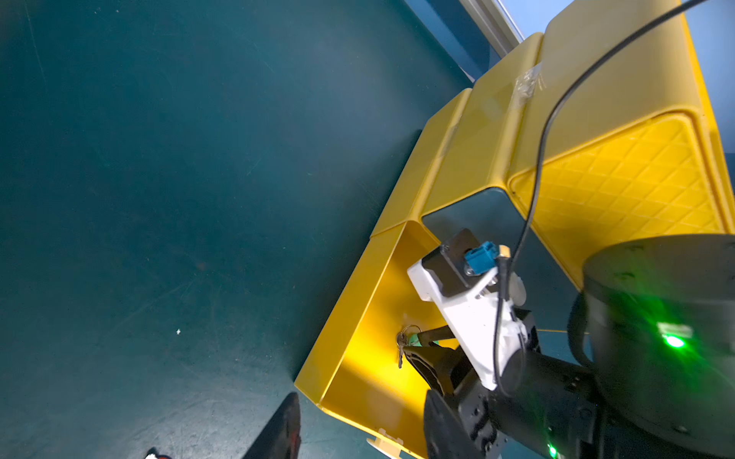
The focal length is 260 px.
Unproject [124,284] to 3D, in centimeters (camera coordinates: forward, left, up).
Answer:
(16.7, 15.5, -2.5)

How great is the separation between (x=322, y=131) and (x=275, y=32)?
9.9 centimetres

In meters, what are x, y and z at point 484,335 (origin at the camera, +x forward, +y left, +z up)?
(0.158, -0.074, -0.053)

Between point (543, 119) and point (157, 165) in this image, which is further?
point (157, 165)

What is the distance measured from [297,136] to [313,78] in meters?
0.069

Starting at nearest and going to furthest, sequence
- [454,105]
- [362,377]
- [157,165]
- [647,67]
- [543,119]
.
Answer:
1. [647,67]
2. [543,119]
3. [157,165]
4. [362,377]
5. [454,105]

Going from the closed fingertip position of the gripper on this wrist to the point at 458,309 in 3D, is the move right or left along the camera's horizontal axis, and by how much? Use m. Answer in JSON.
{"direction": "right", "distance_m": 0.057}

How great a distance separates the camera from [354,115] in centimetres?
29.1

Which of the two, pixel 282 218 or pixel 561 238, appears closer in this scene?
pixel 561 238

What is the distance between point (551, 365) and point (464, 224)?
3.92 inches

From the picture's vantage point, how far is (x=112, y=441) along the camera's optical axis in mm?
153

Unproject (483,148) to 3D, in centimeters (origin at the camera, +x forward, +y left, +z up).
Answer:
(19.0, -8.9, 6.5)

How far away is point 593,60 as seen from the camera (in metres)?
0.152

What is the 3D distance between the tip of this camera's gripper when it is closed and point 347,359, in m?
0.153

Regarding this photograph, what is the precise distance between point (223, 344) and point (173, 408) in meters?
0.045

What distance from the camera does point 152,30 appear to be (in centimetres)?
19.9

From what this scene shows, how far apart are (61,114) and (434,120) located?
0.324 m

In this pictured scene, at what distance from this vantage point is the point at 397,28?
0.357 metres

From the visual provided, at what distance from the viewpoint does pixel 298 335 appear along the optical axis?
0.221 meters

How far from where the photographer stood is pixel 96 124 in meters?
0.172

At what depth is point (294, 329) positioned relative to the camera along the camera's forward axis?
22.0 centimetres

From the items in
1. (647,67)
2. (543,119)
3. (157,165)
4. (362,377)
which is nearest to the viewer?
(647,67)

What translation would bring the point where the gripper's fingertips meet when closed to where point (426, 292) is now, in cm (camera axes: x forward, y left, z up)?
(7.1, -4.0, 2.0)

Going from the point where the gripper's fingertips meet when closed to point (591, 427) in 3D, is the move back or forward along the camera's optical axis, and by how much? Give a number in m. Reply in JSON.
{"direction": "forward", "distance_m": 0.028}

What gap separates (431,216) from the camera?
0.206 metres

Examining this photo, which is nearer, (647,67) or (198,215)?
(647,67)

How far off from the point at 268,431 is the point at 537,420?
14.9cm
